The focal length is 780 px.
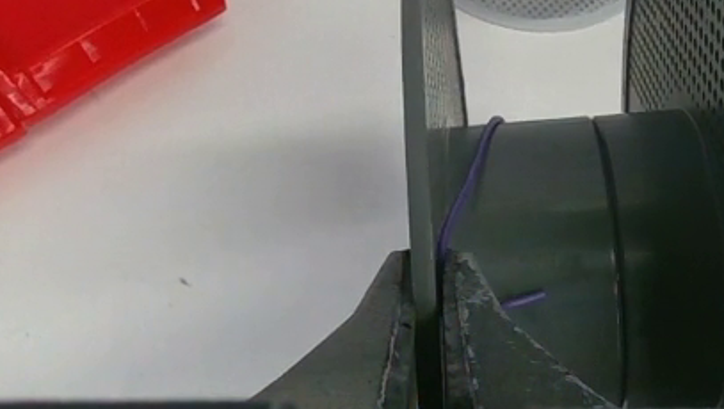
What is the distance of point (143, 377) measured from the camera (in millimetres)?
408

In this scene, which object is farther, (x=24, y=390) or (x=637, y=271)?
(x=24, y=390)

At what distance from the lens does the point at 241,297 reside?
0.42m

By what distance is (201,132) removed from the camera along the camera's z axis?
43.8 centimetres

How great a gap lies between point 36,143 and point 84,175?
32 mm

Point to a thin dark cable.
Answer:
[472, 176]

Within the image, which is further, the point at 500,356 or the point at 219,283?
the point at 219,283

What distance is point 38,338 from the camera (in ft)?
1.35

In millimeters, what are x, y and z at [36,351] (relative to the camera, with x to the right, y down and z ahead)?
(-162, 74, 411)

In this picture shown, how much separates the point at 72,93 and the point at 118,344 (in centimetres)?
13.0

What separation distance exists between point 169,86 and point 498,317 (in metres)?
0.37

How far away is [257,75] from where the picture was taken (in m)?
0.45

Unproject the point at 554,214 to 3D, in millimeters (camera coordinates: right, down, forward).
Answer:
(47, 2, 186)

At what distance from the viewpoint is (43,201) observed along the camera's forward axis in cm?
42.7

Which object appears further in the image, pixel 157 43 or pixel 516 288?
pixel 157 43

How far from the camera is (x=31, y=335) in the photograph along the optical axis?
0.41 m

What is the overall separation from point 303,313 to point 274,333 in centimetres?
1.8

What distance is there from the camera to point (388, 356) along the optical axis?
0.302 ft
